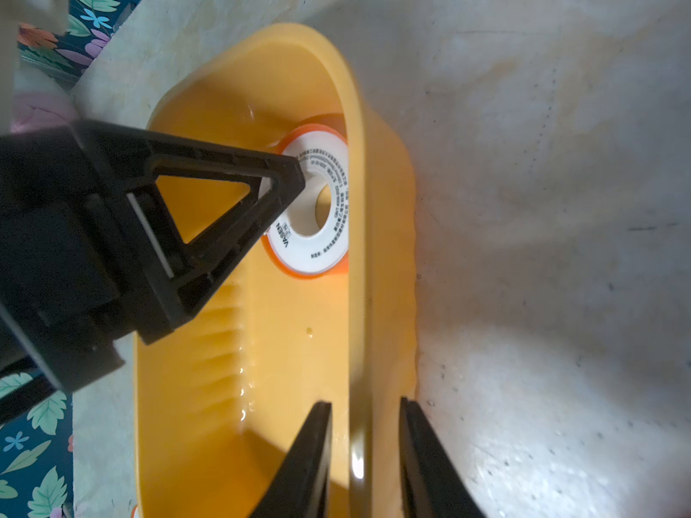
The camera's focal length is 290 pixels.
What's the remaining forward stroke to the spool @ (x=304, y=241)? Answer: 6.6 centimetres
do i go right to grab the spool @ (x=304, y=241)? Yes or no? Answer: no
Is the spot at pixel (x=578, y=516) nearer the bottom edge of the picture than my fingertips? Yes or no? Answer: yes
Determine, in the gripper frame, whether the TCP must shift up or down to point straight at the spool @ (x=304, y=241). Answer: up
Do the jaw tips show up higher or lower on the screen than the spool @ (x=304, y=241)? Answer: lower
